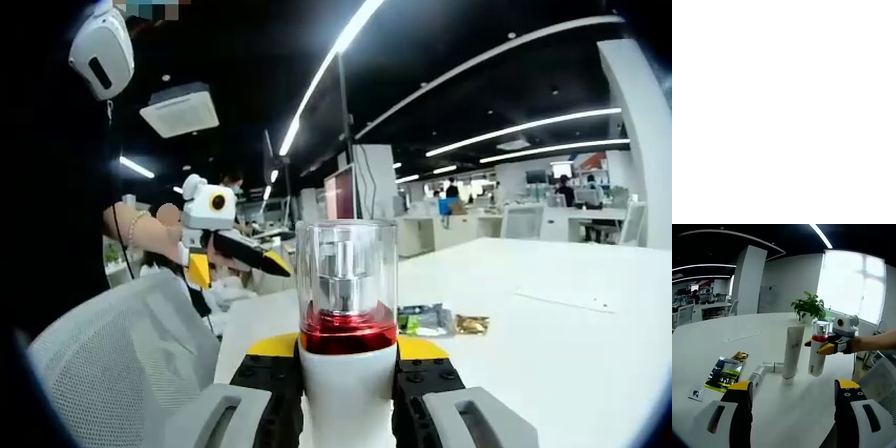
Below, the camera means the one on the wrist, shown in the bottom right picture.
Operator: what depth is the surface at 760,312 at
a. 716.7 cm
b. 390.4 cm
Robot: b
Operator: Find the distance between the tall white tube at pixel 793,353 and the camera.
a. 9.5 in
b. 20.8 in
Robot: a
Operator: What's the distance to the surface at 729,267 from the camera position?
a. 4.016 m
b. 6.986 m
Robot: a
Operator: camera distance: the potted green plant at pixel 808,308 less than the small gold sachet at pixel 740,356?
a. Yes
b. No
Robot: b
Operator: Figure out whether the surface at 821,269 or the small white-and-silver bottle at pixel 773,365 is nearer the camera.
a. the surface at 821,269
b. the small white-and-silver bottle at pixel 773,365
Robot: b
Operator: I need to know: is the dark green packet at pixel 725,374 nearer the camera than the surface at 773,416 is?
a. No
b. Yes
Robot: a
